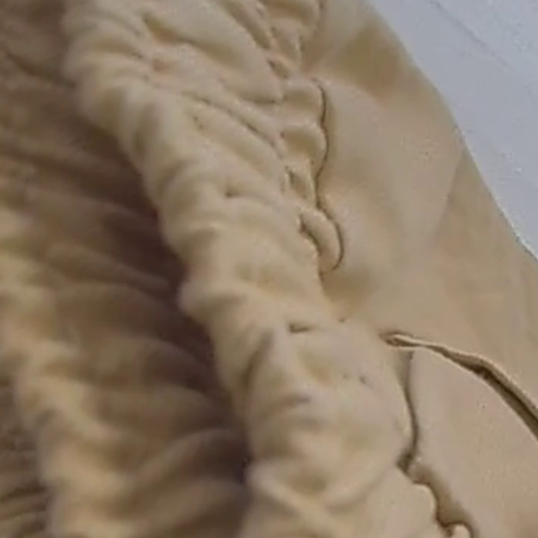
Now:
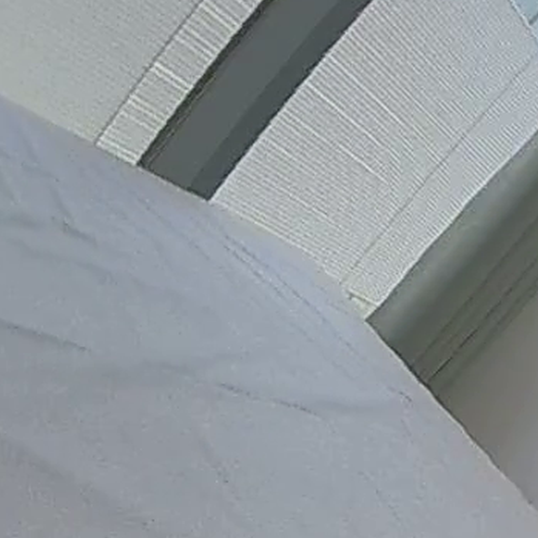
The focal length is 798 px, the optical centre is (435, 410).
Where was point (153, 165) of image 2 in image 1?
out of view
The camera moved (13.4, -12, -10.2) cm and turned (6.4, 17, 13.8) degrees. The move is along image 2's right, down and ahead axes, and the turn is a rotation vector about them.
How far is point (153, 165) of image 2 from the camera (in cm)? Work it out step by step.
Match in image 1: out of view, so can't triangulate
Estimated depth ≈ 150.6 cm
